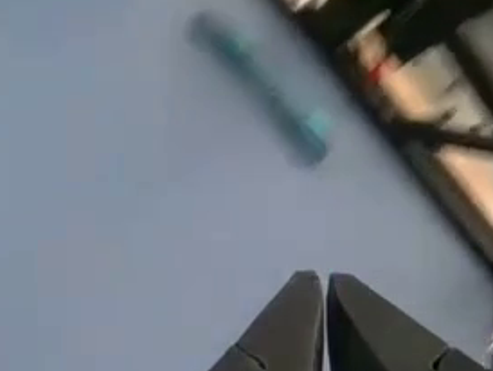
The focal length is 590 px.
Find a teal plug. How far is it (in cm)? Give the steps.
Pixel: (306, 125)
Endpoints: (202, 12), (326, 150)
Size in pixels = sqrt((326 - 202)^2 + (150 - 12)^2) = 186 px
Actual size ≈ 18.4 cm
Distance = focal length * actual size / size in pixels = 590 * 18.4 / 186 = 58.4 cm
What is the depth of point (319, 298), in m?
0.093
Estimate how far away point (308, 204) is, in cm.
54.4
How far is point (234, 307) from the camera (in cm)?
42.1
